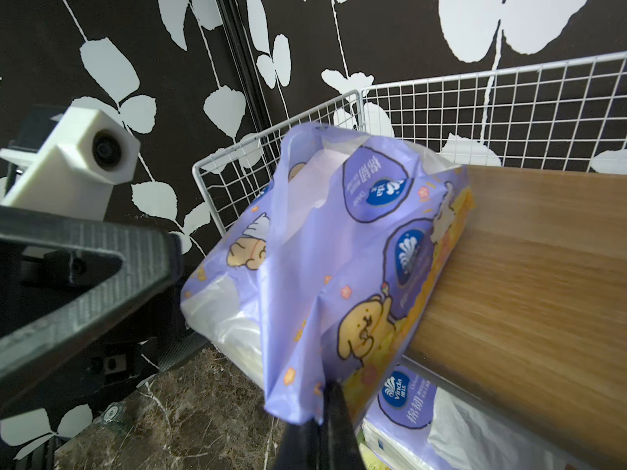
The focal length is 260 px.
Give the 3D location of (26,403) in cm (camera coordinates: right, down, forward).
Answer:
(-10.5, 5.8, 9.5)

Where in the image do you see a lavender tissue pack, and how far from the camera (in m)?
(349, 251), 0.099 m

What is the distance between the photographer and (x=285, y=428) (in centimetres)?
6.9

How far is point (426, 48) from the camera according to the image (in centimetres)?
32.8

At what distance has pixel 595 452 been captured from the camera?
0.08 meters

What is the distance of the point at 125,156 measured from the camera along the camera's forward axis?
0.16 meters

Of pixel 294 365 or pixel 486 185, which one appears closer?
pixel 294 365

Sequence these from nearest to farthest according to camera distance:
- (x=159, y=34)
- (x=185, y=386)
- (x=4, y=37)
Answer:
1. (x=4, y=37)
2. (x=159, y=34)
3. (x=185, y=386)

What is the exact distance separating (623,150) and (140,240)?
0.39 metres

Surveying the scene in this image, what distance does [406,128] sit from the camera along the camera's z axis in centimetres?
39.9

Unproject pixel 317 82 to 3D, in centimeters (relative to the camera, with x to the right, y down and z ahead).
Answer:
(0.8, -26.2, 49.2)

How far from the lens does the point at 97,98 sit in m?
0.49

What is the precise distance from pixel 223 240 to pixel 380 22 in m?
0.37

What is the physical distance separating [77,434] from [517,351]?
89.4 centimetres

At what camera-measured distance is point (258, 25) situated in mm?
541

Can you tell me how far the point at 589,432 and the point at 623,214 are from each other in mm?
131

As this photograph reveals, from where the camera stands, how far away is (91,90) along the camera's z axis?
48.4 centimetres

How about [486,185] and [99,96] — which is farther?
[99,96]
